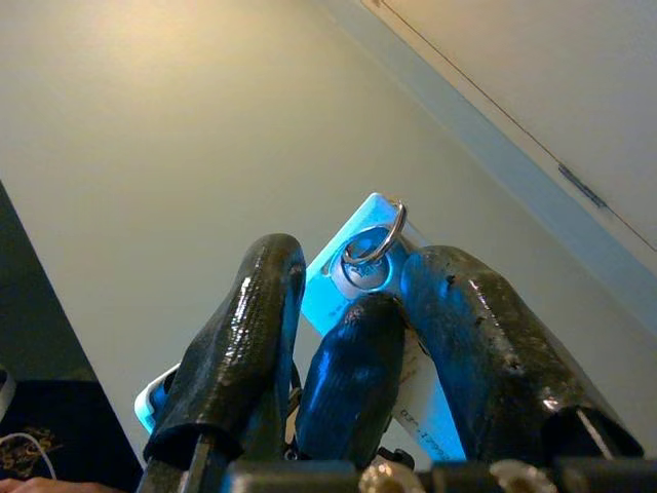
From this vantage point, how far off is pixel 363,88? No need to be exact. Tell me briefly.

Pixel 363,88 sits 89 cm from the camera.

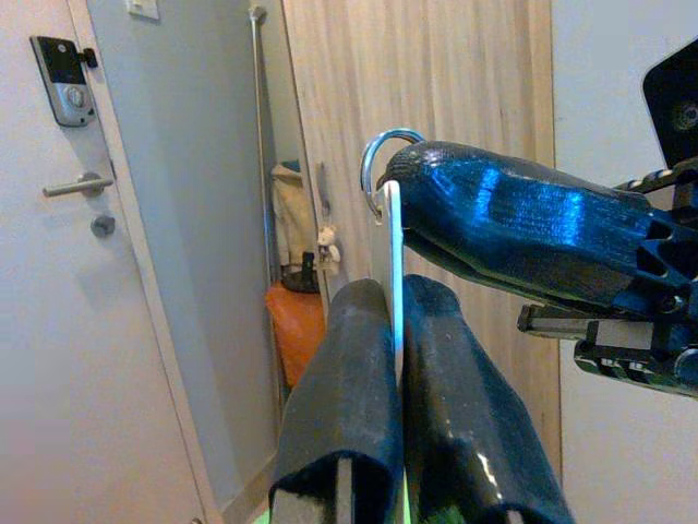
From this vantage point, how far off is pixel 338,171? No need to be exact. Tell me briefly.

Pixel 338,171 sits 93 cm from the camera.

